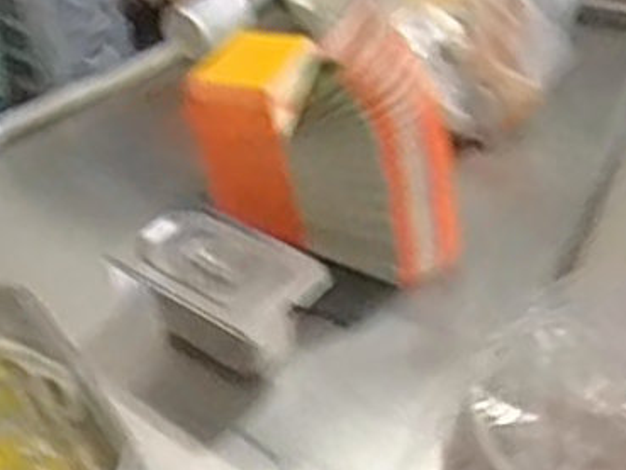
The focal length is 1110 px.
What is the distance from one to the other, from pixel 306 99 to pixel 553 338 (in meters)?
0.642

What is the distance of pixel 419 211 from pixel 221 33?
0.443 metres

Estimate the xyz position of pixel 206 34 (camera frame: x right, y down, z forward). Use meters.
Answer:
(-0.134, -0.252, 1.387)

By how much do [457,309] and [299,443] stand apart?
20.7cm

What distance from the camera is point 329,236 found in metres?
1.108

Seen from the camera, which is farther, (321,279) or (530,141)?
(530,141)

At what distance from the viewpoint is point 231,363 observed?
3.369 ft

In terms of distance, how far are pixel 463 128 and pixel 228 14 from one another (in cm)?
36.1

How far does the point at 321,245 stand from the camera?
111.7 centimetres

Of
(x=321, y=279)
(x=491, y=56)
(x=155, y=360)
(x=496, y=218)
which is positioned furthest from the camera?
(x=496, y=218)

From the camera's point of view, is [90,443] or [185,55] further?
[185,55]

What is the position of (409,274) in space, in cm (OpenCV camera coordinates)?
(9.5, 3.9, 110.9)

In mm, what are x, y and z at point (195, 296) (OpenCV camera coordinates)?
(-105, 55, 990)

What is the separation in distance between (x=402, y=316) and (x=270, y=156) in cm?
21.0

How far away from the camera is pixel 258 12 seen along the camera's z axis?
142.9cm

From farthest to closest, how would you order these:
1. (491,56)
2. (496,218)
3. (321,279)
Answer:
(496,218)
(491,56)
(321,279)

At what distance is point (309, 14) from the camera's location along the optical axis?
1.368 m

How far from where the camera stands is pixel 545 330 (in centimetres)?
40.6

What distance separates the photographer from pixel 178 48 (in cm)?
141.5

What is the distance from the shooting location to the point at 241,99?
104.9 cm

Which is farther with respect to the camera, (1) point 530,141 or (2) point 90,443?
(1) point 530,141

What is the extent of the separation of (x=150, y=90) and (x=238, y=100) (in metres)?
0.502

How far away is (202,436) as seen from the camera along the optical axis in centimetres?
110.5
